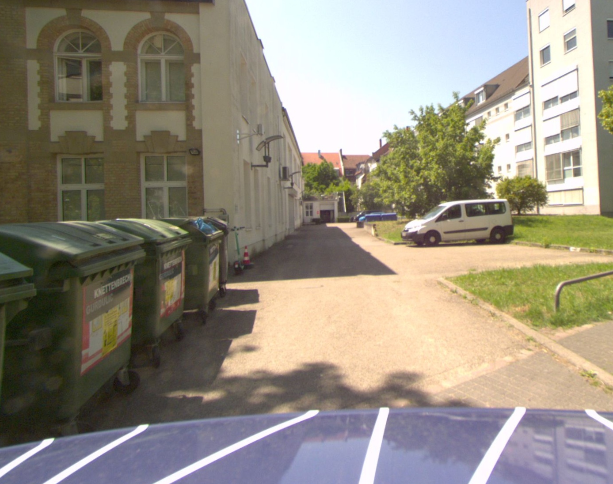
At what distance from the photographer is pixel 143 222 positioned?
1224 centimetres

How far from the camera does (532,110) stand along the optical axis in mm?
31981

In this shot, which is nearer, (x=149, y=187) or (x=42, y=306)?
(x=42, y=306)

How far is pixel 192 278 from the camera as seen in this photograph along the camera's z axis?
18.4 feet

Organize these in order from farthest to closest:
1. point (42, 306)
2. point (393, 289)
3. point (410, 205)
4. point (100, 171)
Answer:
1. point (410, 205)
2. point (100, 171)
3. point (393, 289)
4. point (42, 306)

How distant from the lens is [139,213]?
12.2m

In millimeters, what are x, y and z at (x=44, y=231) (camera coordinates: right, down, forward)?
(-6602, -342, 12132)

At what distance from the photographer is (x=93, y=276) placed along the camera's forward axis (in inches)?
124

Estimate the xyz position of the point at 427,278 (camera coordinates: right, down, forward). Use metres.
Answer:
(2.80, 0.84, 8.86)

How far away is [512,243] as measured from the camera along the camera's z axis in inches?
612

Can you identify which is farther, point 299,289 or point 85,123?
point 85,123

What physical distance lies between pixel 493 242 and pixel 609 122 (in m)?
6.67

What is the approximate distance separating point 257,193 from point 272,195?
3.89m

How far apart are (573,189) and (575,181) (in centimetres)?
64

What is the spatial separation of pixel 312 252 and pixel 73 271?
14.0m

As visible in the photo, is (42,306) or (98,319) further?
(98,319)

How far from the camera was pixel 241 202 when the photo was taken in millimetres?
12848

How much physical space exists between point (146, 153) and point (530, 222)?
2043 centimetres

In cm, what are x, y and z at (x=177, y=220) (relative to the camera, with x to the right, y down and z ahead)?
(-354, -68, 1266)

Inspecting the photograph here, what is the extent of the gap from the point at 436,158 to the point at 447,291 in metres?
17.2

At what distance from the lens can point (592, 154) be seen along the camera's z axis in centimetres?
2552

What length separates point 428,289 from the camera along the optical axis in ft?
25.1

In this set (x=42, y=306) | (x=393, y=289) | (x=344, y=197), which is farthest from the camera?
(x=344, y=197)
